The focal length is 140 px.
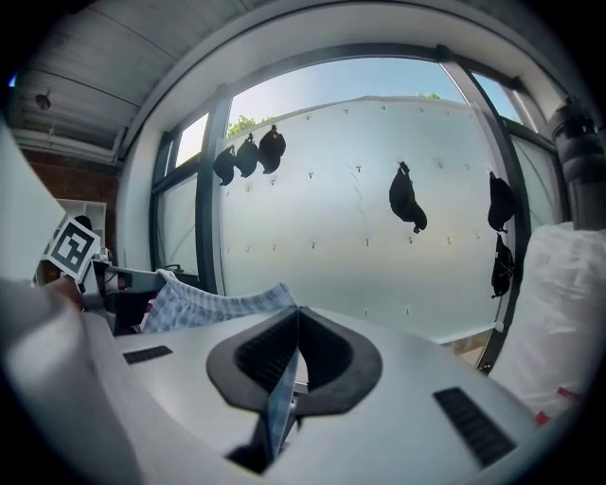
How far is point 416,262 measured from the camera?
47.8 cm

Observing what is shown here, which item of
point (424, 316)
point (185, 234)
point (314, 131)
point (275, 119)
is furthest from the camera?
point (185, 234)

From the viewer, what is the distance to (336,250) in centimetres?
58.0

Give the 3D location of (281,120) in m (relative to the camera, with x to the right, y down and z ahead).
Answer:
(-0.100, -0.646, 0.650)

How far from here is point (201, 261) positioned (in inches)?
28.05

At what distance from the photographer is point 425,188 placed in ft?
1.496

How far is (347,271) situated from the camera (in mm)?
566

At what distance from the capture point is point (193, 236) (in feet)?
2.677

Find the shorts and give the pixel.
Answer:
[204, 305]

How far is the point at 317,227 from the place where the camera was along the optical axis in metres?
0.603

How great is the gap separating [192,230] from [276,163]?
0.698 meters

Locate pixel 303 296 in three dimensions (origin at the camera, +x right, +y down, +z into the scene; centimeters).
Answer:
(1.6, 26.8, 63.0)

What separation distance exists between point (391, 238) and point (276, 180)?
1.872 ft

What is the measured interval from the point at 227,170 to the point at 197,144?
0.552 meters

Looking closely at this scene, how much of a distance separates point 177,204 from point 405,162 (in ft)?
4.876

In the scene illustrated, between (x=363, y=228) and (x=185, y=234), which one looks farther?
(x=185, y=234)

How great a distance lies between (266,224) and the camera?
2.234 ft

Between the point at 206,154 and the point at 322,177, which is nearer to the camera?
the point at 322,177
